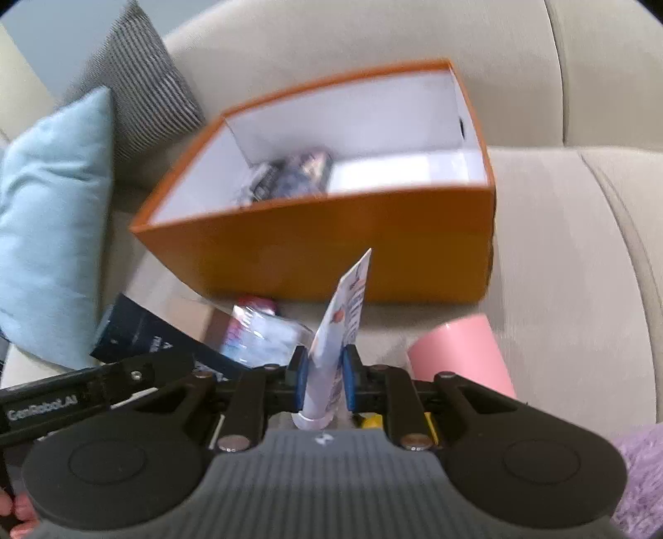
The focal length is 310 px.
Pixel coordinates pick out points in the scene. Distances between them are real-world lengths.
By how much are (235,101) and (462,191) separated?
15.06 inches

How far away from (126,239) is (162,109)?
245 mm

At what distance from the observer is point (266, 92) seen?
0.368 metres

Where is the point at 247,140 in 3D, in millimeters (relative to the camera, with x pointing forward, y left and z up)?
(376, 113, 189)

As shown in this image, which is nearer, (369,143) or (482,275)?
(482,275)

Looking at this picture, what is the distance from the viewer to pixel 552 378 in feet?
0.589

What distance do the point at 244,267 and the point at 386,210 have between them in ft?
0.435

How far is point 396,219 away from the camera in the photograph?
0.170 metres

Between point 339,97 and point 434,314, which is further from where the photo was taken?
point 339,97

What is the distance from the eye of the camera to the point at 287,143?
0.372 meters

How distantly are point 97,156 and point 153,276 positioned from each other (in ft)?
0.661

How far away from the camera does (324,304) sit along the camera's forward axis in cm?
27.3

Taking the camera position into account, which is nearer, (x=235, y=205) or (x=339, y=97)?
(x=339, y=97)

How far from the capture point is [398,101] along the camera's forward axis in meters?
0.294

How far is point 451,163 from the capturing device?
315mm

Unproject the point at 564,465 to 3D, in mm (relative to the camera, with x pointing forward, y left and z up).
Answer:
(41, -47, -37)

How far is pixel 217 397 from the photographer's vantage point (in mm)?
82

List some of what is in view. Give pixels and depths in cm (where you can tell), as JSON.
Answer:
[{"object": "white lotion tube", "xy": [344, 319], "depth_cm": 13.2}, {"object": "pink cylinder", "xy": [460, 357], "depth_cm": 16.7}, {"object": "grey striped cushion", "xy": [137, 83], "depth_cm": 31.4}, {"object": "light blue cushion", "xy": [54, 224]}]
